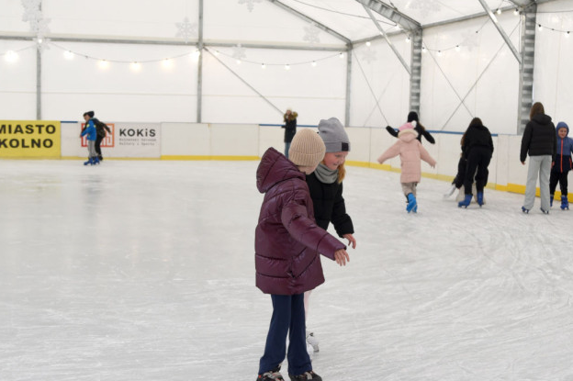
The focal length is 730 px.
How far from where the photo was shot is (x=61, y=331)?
4.25m

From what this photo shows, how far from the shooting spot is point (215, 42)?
2386 centimetres

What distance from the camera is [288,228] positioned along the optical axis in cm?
292

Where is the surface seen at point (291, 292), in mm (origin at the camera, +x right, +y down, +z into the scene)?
(24, 424, 3071)

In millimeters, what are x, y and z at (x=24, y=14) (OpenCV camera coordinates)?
(-6281, -4254, 18057)

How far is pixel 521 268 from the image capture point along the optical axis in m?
6.18

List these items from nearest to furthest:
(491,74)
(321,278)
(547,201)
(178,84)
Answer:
1. (321,278)
2. (547,201)
3. (491,74)
4. (178,84)

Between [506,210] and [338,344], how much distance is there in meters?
7.05

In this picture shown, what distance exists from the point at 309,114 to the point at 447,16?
7.78 metres

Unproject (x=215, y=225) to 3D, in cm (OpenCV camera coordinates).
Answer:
(-80, 39, 846)

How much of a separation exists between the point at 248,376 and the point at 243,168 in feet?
49.1

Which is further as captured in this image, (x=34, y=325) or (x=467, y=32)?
(x=467, y=32)

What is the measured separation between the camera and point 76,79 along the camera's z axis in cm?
2311

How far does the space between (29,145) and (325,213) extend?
1806cm

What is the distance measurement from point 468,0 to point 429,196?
6.15 meters

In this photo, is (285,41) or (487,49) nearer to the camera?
(487,49)

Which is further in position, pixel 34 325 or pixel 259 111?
pixel 259 111

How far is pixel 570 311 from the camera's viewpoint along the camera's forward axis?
473cm

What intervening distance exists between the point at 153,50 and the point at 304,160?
21.3m

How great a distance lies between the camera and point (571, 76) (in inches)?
545

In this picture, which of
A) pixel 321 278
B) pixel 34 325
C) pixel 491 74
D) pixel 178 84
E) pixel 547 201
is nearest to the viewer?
pixel 321 278

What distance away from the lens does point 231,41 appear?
944 inches

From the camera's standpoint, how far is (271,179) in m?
3.09
